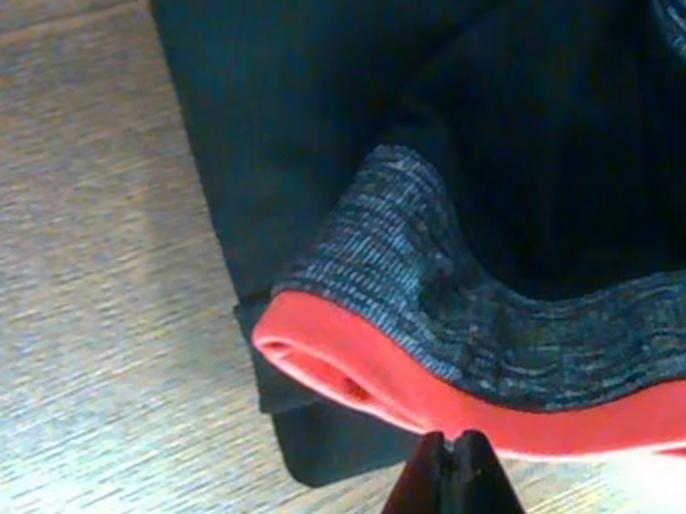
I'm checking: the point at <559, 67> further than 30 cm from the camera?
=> no
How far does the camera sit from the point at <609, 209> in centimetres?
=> The distance from the camera to the point at <609, 209> is 14.7 cm.
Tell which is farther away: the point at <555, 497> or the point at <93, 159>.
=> When the point at <555, 497> and the point at <93, 159> are compared by camera distance, the farther is the point at <555, 497>.
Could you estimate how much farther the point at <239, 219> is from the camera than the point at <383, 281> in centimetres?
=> From the viewpoint, the point at <239, 219> is farther than the point at <383, 281> by approximately 4.0 cm.
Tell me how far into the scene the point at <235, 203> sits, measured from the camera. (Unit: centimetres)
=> The picture puts the point at <235, 203> at a depth of 15.3 cm.
